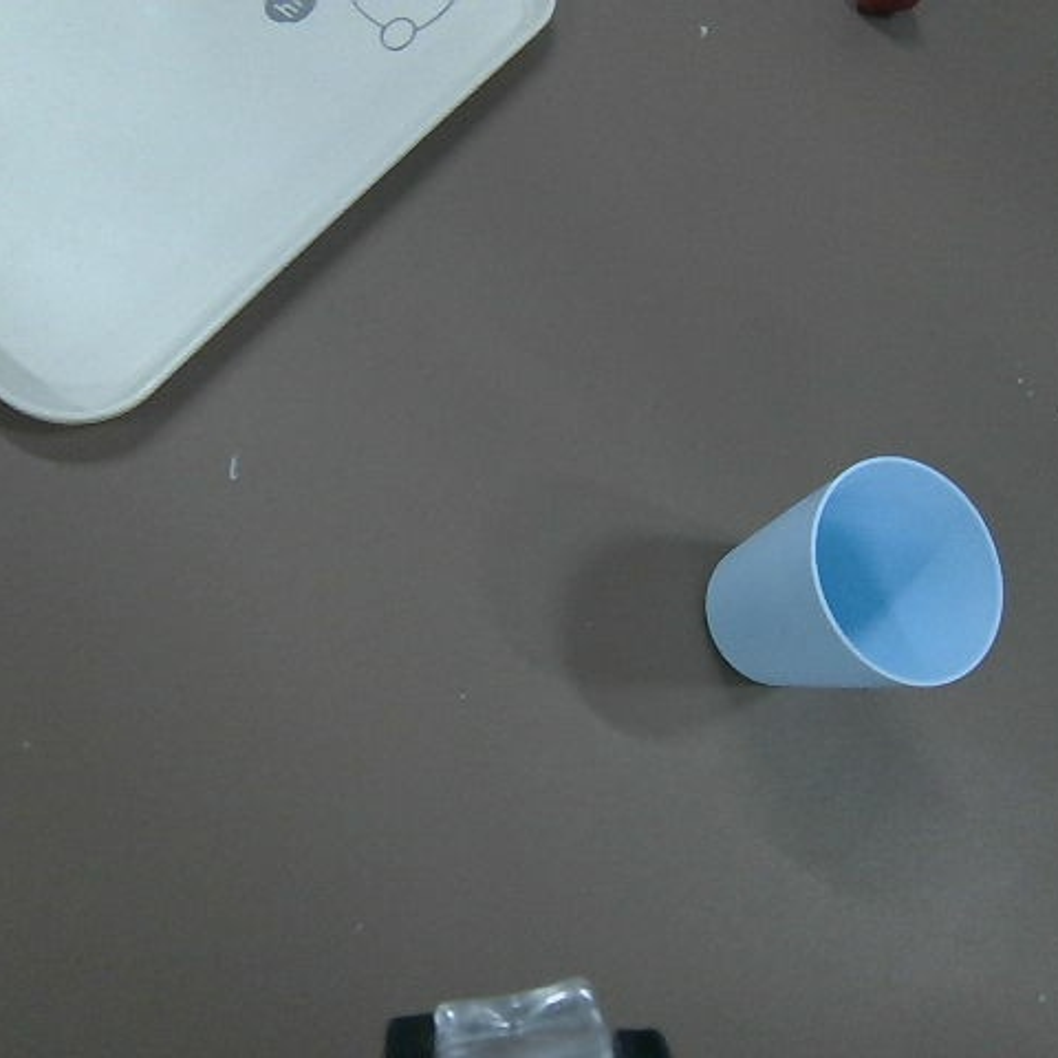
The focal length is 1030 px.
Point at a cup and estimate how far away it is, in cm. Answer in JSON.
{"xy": [867, 585], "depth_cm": 39.2}
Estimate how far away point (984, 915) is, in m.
0.41
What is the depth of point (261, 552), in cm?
35.4
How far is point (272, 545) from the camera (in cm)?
35.6
